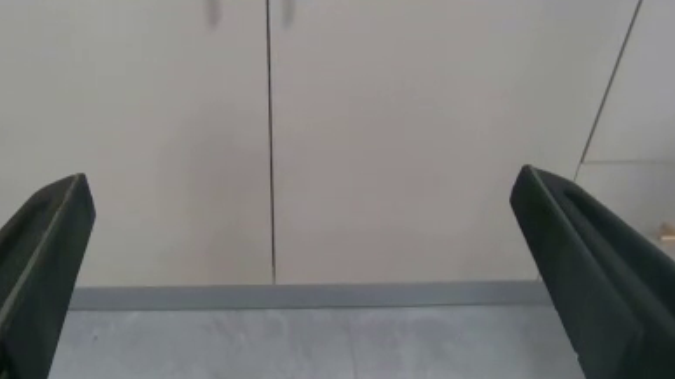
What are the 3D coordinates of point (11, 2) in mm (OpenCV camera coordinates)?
(-354, -204, 583)

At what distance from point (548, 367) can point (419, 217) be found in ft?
1.123

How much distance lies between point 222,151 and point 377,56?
22.5 cm

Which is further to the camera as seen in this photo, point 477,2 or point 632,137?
point 632,137

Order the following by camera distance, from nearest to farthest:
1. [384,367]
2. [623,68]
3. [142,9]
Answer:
[142,9]
[623,68]
[384,367]

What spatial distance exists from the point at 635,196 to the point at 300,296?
52.4cm

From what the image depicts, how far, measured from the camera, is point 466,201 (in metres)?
0.816

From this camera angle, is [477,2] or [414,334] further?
[414,334]

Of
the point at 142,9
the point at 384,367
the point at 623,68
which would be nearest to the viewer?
the point at 142,9

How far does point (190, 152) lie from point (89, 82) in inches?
5.91

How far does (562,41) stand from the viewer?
685 millimetres

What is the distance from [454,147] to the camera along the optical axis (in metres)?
0.759

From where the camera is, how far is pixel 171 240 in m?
0.809

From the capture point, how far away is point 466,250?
87.4 centimetres

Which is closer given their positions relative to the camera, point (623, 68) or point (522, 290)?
point (623, 68)

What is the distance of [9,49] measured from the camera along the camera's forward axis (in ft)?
2.014

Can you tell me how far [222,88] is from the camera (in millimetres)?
672

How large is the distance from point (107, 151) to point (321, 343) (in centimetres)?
47.4

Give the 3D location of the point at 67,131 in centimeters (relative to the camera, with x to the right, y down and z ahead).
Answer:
(-34.1, -7.3, 68.3)

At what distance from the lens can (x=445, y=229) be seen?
2.773 feet

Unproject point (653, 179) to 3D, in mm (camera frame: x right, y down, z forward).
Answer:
(422, -13, 824)

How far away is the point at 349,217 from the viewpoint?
81.6cm

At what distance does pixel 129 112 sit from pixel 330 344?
1.655ft
